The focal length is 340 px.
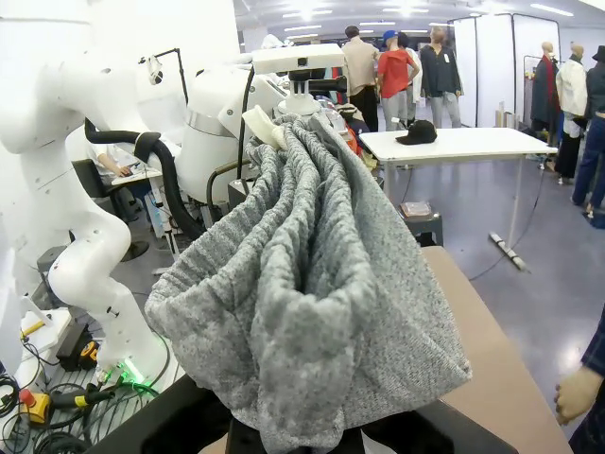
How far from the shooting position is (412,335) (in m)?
0.079

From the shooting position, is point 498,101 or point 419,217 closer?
point 419,217

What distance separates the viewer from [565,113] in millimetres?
2632

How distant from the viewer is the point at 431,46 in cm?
356.5

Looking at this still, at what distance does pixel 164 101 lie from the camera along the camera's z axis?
7.554 feet

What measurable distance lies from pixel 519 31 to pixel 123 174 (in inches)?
206.71

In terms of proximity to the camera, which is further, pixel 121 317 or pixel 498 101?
pixel 498 101

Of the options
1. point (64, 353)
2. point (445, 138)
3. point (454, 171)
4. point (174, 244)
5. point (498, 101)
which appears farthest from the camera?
point (498, 101)

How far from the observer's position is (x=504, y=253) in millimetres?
2189

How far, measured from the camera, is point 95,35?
2.835 metres

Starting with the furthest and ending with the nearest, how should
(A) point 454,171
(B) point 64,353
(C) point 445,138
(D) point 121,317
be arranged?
1. (A) point 454,171
2. (C) point 445,138
3. (B) point 64,353
4. (D) point 121,317

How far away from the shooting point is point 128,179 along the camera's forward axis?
2163mm

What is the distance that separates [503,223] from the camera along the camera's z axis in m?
2.542

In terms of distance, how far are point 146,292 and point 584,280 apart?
10.273ft

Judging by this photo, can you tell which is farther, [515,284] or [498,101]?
[498,101]

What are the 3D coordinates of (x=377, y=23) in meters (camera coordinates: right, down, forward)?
(1.280, -3.660, 4.977)

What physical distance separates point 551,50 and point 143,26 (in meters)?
4.531

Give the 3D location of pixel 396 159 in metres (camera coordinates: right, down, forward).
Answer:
(0.466, -0.389, 1.633)

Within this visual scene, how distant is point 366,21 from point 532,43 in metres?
2.784

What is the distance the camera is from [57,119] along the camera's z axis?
491 millimetres

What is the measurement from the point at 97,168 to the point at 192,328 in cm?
271.8

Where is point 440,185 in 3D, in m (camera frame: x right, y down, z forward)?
(1.432, -0.543, 3.368)

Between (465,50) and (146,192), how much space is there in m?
5.311
